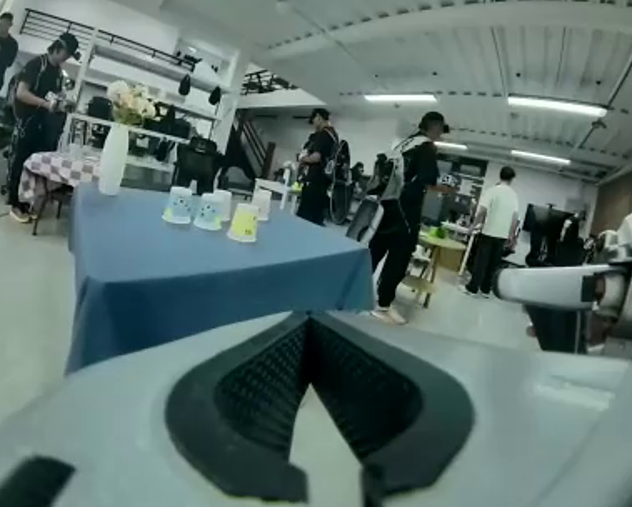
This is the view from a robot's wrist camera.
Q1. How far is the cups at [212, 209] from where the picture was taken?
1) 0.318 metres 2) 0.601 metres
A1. 2

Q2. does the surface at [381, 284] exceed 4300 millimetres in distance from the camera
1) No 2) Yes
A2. 1

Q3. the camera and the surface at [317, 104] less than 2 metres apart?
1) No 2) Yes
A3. 1

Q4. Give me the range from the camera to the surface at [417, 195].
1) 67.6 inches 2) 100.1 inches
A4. 1

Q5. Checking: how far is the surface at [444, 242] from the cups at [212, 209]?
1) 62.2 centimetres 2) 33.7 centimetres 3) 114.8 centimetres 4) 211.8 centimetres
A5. 4

